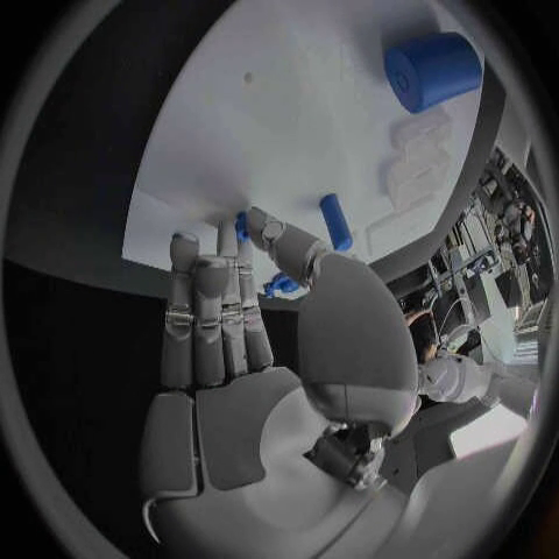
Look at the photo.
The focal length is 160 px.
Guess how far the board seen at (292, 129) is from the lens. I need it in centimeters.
8.1

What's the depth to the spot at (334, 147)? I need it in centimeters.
9.4

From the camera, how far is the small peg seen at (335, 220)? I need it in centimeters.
11.3

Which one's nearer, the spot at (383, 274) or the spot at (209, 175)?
spot at (209, 175)

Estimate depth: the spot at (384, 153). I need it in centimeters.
9.7

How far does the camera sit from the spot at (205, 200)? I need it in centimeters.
11.2

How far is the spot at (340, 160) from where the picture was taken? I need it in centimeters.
10.4

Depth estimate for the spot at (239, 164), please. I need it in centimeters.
9.5

